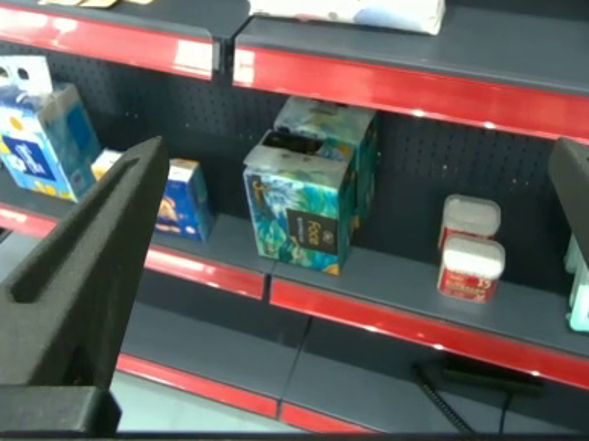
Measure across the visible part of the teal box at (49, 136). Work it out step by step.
Real span ≈ 15.9 cm
Endpoints: (2, 160), (87, 118)
Span in the image = √((87 - 2)² + (160 - 118)²) = 95 px
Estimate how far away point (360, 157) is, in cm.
70.1
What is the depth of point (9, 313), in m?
0.078
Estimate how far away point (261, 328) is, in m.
1.030
